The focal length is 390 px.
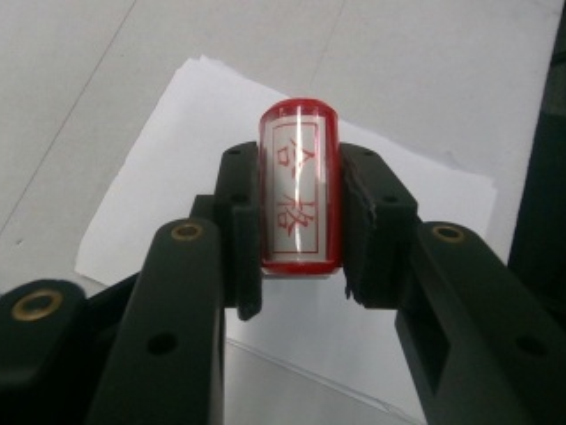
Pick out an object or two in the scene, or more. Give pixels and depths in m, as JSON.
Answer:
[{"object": "matt white bench", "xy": [9, 107], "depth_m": 0.160}, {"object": "smooth white paper sheet", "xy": [163, 177], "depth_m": 0.158}]

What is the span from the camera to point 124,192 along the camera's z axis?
155 millimetres

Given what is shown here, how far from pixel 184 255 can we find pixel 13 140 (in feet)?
0.435

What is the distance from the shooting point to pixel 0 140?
156mm

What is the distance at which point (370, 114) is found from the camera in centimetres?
18.0

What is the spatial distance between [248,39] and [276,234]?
0.119 meters

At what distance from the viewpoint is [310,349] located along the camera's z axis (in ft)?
0.494

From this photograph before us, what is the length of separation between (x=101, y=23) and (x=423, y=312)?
0.181 metres

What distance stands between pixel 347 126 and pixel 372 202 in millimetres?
99

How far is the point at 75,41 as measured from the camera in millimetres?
170

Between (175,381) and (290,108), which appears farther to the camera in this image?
(290,108)

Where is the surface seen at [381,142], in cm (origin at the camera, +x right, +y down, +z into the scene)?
(4.5, -3.2, 17.6)

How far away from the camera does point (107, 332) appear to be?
7.0 cm

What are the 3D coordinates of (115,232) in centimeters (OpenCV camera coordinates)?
(-6.7, 0.8, 15.1)

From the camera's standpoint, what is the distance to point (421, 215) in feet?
0.557

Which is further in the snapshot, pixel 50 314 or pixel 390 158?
pixel 390 158

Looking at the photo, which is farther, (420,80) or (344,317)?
(420,80)

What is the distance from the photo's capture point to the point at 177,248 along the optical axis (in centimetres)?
7.4
